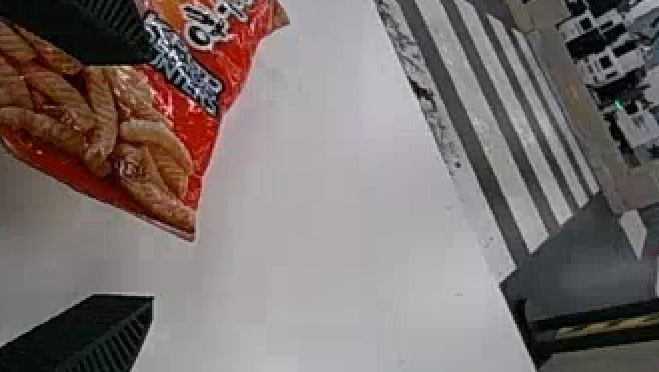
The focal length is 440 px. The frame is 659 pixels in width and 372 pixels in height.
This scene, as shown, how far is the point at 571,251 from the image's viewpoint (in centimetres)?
353.9

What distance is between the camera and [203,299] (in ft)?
0.78

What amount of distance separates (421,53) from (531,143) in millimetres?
1672

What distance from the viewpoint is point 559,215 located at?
12.088ft

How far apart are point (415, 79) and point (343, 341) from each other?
7.956 feet

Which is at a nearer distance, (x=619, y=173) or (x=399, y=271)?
(x=399, y=271)

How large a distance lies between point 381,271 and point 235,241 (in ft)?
0.47

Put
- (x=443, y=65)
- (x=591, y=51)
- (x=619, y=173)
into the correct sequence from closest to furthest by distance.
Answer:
(x=443, y=65) → (x=619, y=173) → (x=591, y=51)

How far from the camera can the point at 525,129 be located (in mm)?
3924

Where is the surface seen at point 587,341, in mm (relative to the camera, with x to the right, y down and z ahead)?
(1098, 661, 1890)

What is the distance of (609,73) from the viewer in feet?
25.48

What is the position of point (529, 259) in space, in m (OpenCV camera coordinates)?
(1.259, 0.460, 2.786)

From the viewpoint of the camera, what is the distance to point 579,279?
3408mm

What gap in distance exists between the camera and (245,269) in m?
0.27

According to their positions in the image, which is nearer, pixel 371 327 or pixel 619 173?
pixel 371 327

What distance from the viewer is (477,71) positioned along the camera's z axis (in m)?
3.54

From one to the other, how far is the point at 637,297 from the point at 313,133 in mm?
5492

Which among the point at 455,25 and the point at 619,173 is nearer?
the point at 455,25

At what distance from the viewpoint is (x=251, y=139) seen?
0.31 metres

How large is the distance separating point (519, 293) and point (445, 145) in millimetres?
932

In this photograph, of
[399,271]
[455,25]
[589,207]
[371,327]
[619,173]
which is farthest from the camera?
[619,173]

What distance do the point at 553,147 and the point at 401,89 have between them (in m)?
4.52

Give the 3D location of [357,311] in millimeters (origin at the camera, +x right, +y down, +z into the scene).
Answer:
(20, 92, 322)
